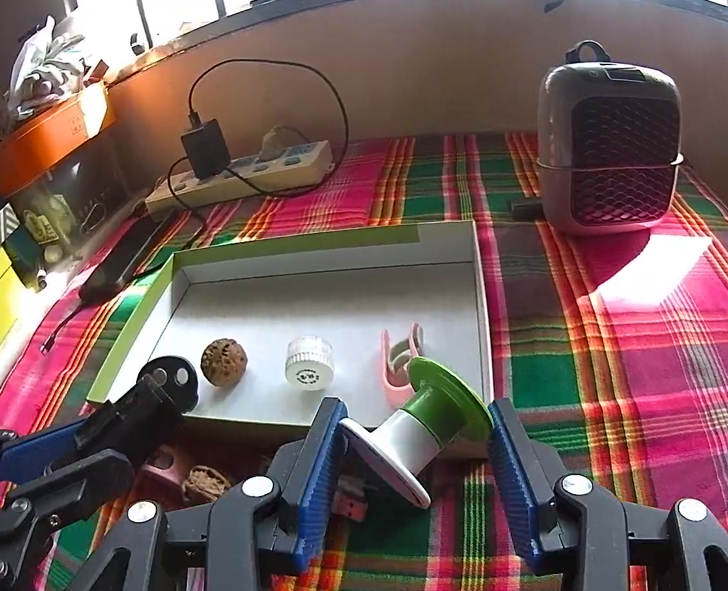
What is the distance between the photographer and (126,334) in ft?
0.81

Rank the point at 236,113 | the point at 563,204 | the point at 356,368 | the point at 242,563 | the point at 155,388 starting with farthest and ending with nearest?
the point at 236,113, the point at 563,204, the point at 356,368, the point at 155,388, the point at 242,563

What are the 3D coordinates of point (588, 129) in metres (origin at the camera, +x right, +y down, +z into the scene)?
(0.143, -0.111, 0.215)

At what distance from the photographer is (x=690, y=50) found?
0.30 metres

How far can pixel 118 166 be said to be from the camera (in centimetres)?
56.1

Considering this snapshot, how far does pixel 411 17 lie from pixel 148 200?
1.327ft

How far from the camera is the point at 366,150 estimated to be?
482 mm

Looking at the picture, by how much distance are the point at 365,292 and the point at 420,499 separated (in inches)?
7.28

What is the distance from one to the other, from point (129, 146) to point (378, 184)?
18.57 inches

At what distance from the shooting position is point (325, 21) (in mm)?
412

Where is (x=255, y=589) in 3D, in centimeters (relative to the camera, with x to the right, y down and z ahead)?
(-2.0, 4.8, 5.1)

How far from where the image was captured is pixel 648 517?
0.06 meters

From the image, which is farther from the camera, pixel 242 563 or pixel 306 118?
pixel 306 118

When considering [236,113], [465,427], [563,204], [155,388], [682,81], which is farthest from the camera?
[236,113]

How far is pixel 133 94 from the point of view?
507 mm

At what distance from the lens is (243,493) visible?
7.6cm

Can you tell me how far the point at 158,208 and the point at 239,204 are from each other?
13.3cm

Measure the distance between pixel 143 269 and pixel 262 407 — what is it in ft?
0.84

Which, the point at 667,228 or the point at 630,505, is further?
the point at 667,228

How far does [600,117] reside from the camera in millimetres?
209

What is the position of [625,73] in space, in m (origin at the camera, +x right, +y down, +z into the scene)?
(0.169, -0.153, 0.196)

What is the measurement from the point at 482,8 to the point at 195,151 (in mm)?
382

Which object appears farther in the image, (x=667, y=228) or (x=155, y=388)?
(x=667, y=228)
